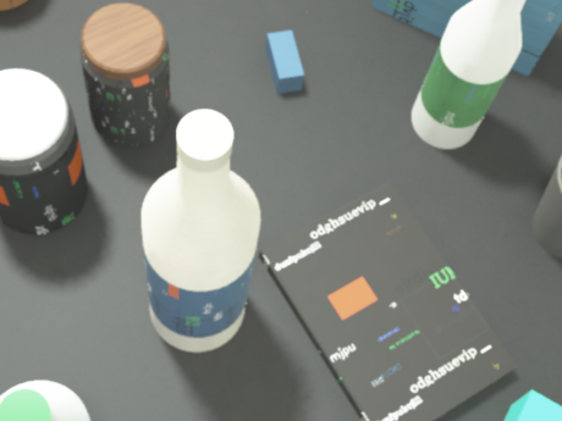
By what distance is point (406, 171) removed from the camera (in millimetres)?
885

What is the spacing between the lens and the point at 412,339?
31.77 inches

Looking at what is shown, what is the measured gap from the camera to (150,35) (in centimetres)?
77.0

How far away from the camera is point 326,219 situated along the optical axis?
33.15 inches

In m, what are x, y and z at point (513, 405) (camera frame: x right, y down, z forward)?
(0.185, 0.155, 0.799)

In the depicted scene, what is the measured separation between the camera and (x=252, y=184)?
867 millimetres

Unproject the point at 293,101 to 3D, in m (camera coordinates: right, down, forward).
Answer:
(0.012, -0.098, 0.902)

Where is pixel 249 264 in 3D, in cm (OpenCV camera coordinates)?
(-2.1, 3.6, 67.8)

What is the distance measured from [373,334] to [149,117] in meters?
0.253

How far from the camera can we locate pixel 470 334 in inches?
32.00

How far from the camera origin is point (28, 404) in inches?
23.23

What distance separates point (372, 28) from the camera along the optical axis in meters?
0.941

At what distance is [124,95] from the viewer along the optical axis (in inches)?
30.85
